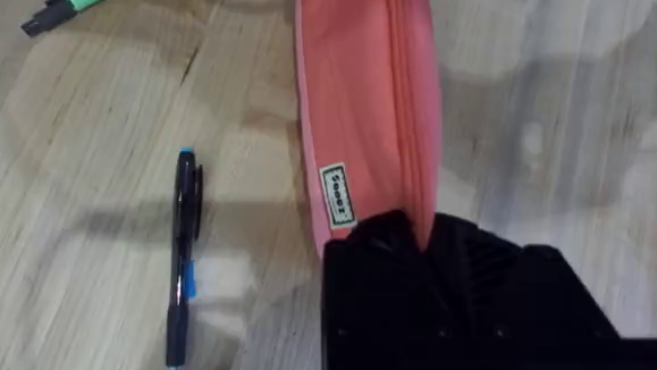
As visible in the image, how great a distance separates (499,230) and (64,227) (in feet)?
0.95

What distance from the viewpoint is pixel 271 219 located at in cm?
26.9

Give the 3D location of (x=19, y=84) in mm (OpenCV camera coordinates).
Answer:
(-190, -62, 249)

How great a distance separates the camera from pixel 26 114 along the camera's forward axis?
9.72 inches

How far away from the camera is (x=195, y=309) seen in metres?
0.25

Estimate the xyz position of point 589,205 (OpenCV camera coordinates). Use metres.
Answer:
(0.201, 0.016, 0.325)

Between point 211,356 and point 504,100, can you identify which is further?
point 504,100

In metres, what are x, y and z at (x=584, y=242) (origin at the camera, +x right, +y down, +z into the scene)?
(0.194, 0.043, 0.319)

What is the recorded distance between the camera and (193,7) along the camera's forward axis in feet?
0.93

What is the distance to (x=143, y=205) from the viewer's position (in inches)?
9.94

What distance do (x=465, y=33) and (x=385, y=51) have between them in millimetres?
155

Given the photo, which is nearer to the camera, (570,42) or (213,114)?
(213,114)

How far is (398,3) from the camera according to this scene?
8.12 inches

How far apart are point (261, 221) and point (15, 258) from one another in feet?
0.47

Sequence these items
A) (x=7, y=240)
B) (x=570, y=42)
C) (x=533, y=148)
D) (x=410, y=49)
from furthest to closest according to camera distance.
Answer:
(x=570, y=42), (x=533, y=148), (x=7, y=240), (x=410, y=49)

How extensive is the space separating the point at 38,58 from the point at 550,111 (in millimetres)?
366

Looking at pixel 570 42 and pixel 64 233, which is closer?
pixel 64 233

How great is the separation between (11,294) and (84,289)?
0.125 feet

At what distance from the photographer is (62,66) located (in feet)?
0.84

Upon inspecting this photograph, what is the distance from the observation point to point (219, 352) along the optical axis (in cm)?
24.7

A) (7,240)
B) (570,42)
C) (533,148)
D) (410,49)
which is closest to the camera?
(410,49)

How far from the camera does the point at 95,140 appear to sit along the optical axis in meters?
0.25

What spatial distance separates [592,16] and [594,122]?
0.10 m
